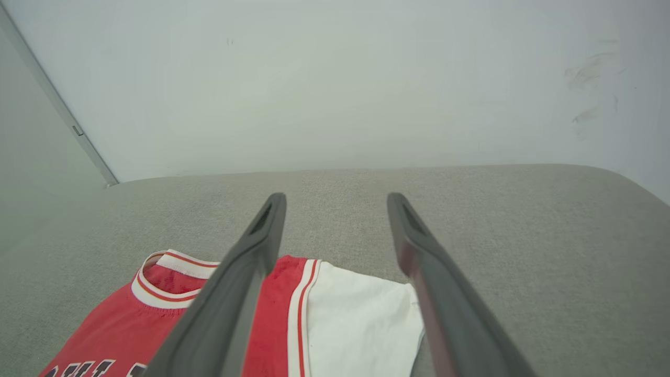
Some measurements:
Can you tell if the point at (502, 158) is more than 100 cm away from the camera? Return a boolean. false
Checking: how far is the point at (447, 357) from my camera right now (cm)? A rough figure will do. about 6 cm
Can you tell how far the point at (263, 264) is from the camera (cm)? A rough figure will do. about 8 cm
